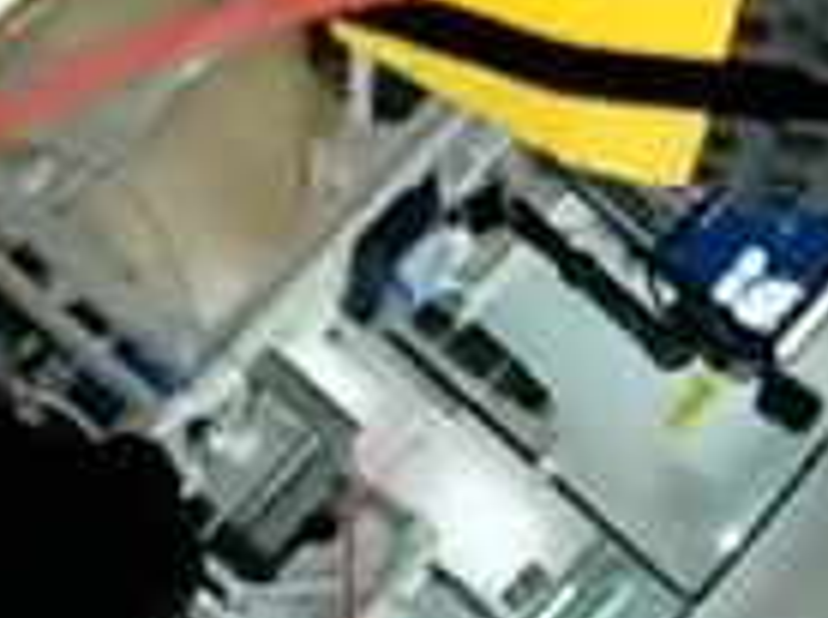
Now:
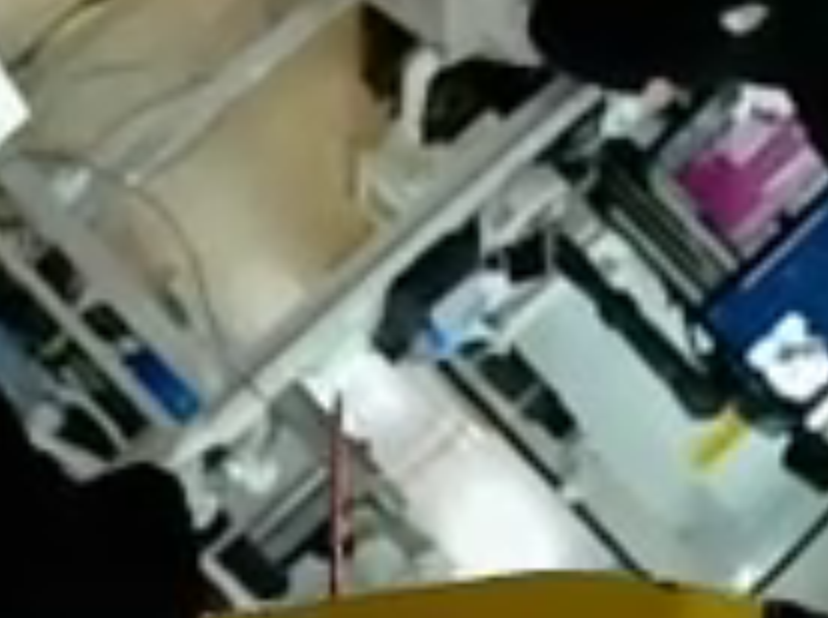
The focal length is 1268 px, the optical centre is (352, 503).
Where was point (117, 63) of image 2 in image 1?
[70, 54]
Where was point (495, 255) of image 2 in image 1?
[454, 208]
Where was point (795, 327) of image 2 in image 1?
[754, 259]
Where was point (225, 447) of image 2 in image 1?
[206, 416]
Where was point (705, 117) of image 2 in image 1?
hidden
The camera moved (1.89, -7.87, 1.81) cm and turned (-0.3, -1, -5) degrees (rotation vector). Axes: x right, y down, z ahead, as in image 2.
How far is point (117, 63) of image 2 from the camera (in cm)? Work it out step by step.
Match in image 1: (70, 54)
Lens distortion: too large to triangulate
Estimated depth ≈ 234.6 cm
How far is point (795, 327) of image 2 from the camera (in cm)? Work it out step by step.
Match in image 1: (754, 259)
Lens distortion: too large to triangulate
Estimated depth ≈ 233.9 cm
